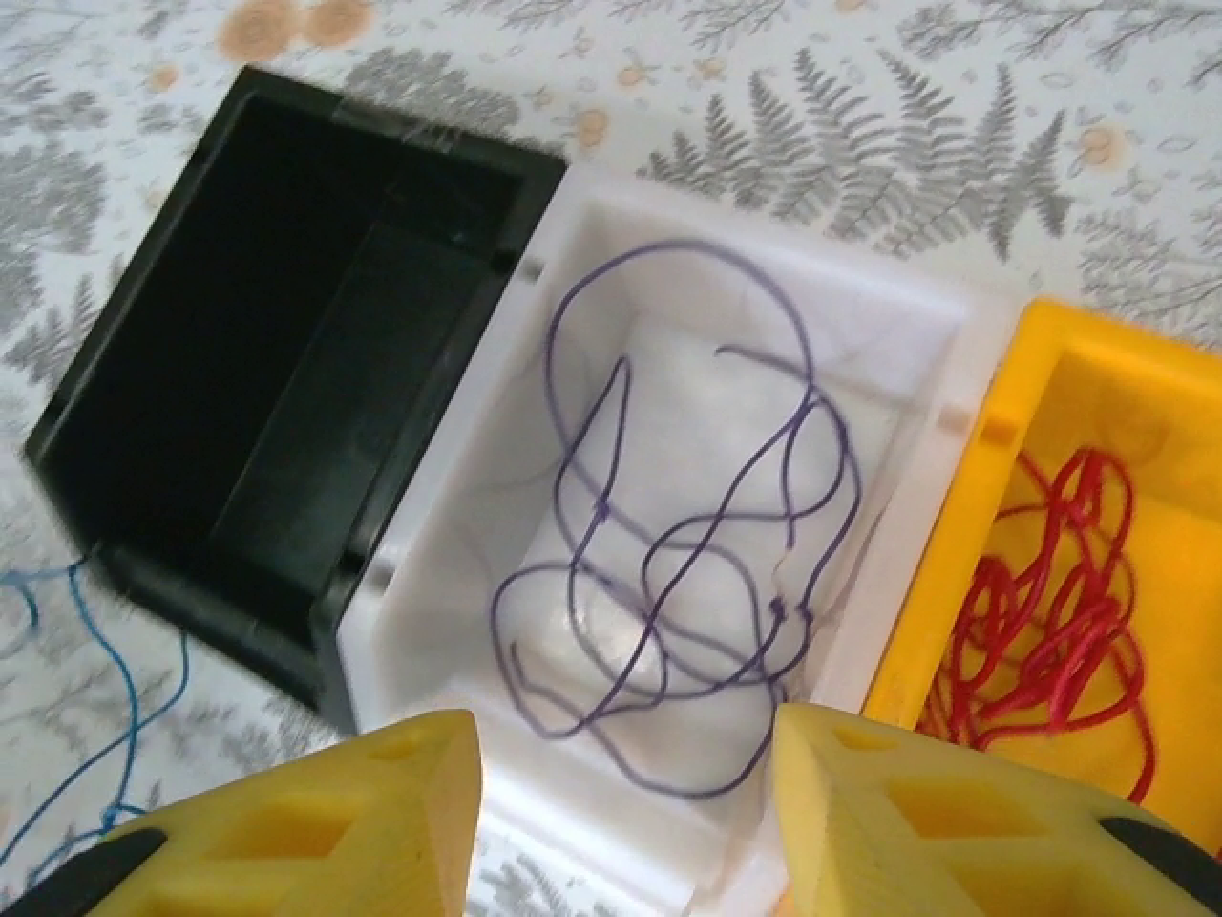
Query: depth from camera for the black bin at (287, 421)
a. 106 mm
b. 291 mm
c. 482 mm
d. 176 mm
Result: b
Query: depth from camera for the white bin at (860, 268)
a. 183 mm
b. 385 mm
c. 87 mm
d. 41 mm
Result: a
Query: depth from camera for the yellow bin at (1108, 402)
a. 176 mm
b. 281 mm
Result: a
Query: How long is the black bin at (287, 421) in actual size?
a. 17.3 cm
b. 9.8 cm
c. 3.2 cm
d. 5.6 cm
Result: a
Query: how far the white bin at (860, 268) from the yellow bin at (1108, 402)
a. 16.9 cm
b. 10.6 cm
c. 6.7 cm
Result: c
